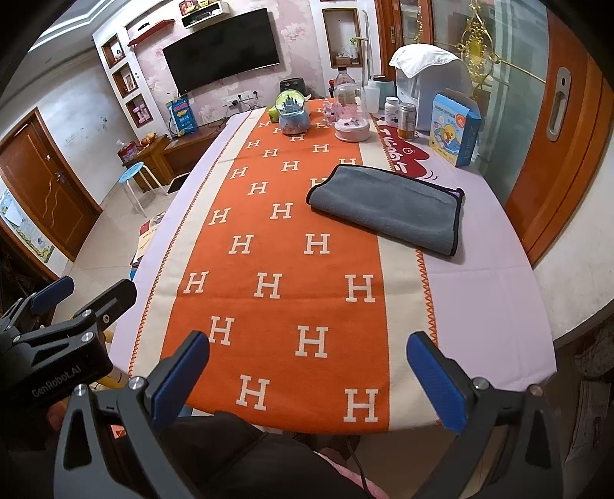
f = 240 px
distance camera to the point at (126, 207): 217.5 cm
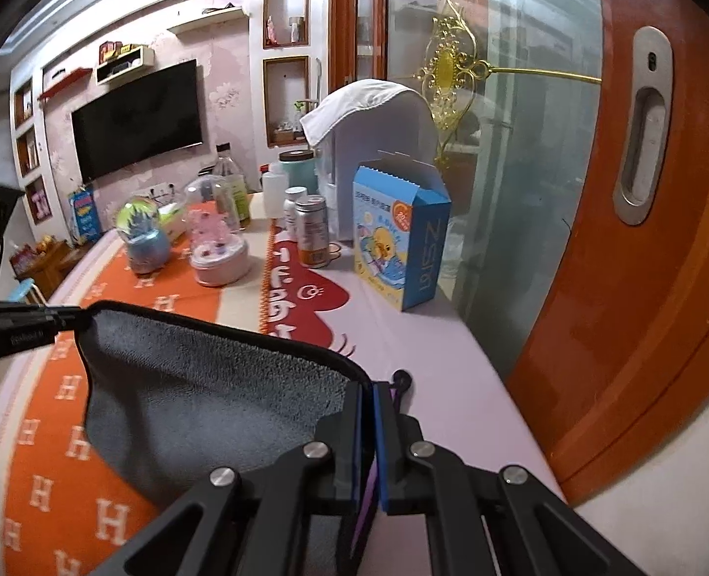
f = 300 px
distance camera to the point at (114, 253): 60.9 cm
